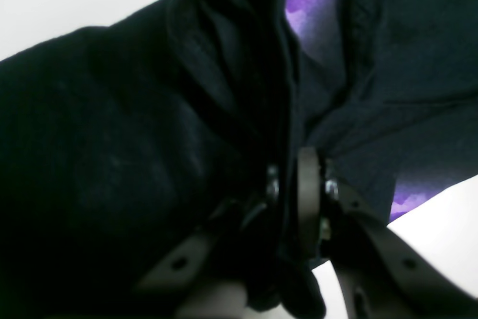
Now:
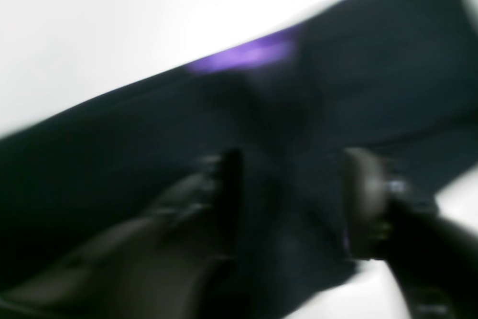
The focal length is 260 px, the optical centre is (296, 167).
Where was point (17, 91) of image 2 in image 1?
[37, 16]
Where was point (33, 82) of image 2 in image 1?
[54, 8]
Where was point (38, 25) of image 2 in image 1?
out of view
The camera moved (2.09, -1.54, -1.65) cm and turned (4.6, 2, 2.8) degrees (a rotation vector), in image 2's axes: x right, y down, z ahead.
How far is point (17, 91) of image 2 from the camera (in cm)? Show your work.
Same point in image 1: (37, 16)
Lens distortion: too large to triangulate
Estimated depth ≈ 14.4 cm
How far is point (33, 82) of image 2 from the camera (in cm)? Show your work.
Same point in image 1: (54, 8)
Lens distortion: too large to triangulate
Estimated depth ≈ 14.6 cm
